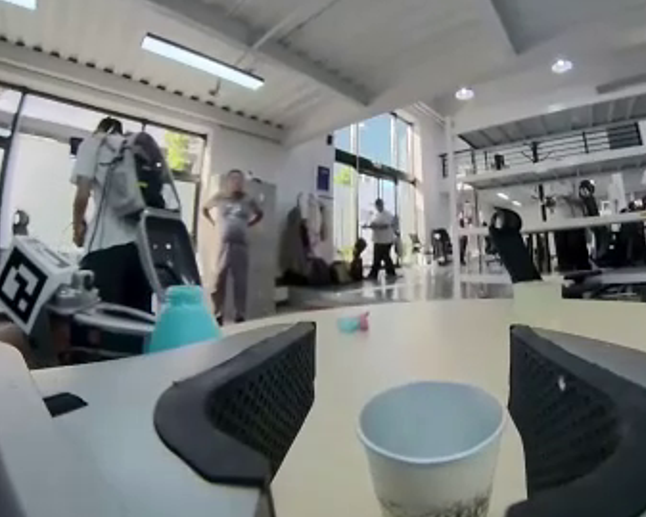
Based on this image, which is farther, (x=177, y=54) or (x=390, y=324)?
(x=177, y=54)

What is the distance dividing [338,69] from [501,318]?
320.8 cm

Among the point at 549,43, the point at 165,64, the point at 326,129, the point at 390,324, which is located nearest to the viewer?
the point at 390,324

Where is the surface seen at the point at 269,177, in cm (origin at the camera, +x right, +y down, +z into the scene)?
(-90.9, -129.3, 471.2)

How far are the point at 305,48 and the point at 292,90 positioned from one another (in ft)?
3.11

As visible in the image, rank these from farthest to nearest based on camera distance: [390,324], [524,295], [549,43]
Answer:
[549,43], [390,324], [524,295]

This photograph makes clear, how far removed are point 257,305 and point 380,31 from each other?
3.68 meters

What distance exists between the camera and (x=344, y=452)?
233mm

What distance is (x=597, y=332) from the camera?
1.196 feet

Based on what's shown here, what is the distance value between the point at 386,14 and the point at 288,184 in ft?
10.94

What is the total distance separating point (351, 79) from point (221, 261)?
2645 mm

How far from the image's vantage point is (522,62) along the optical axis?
190.6 cm

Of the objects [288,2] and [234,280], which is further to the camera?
[234,280]

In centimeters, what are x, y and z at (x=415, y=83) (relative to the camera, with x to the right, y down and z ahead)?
(96.8, -196.5, 274.5)

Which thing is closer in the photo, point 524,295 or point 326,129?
point 524,295

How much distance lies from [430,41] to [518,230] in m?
2.05

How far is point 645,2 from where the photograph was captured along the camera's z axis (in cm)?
80.3

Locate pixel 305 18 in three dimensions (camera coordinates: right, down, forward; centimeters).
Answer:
(-27.6, -206.8, 205.3)

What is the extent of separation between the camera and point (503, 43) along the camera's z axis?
175.4 cm

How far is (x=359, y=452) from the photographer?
0.760 feet

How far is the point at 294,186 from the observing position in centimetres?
499.9

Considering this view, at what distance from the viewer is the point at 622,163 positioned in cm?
128.6

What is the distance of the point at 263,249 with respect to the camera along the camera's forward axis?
13.963 ft
